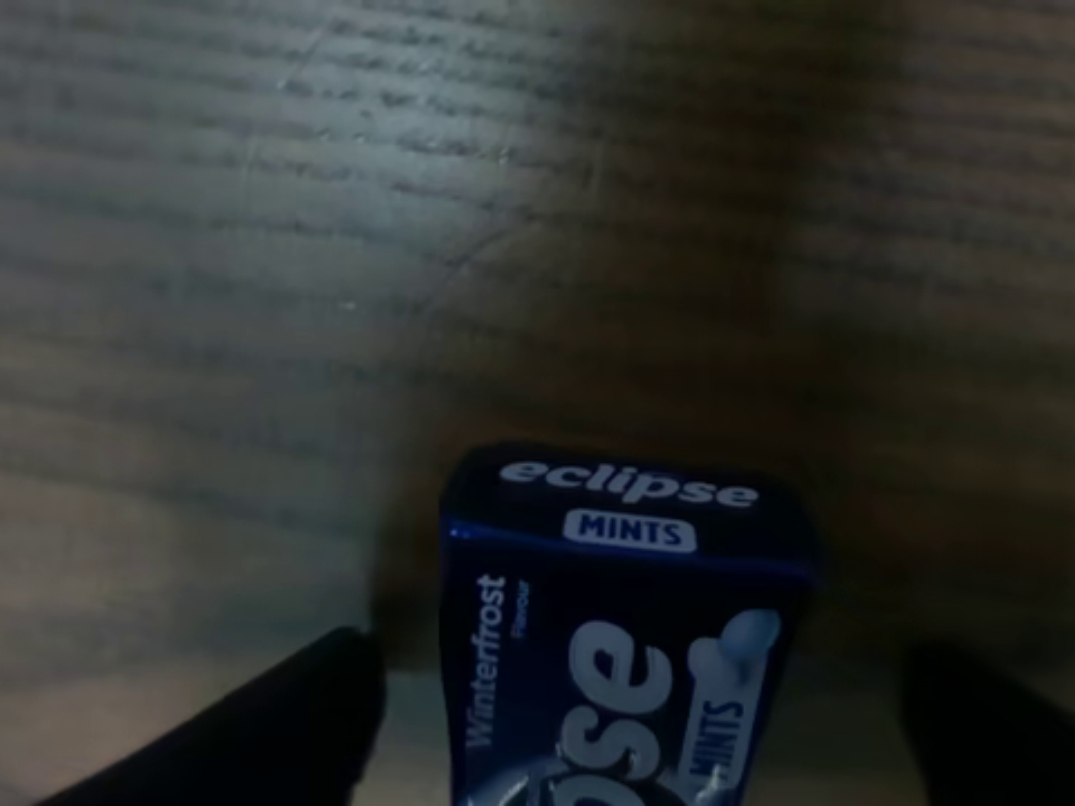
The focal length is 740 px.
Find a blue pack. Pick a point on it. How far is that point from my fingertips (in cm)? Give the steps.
Where the fingertips would meet: pixel (652, 635), depth ≈ 9.9 cm
Blue pack: pixel (625, 567), depth ≈ 7.2 cm
Ahead = object depth - fingertip depth = 7.2 - 9.9 = -2.7 cm
Right of the fingertips ≈ -0.3 cm
Down from the fingertips ≈ -1.5 cm
Total distance = √(ahead² + right² + down²) = √((-2.7)² + (-0.3)² + (-1.5)²) = 3.1 cm
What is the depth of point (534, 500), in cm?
7.7
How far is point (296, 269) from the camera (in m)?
0.084
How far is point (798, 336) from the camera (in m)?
0.087
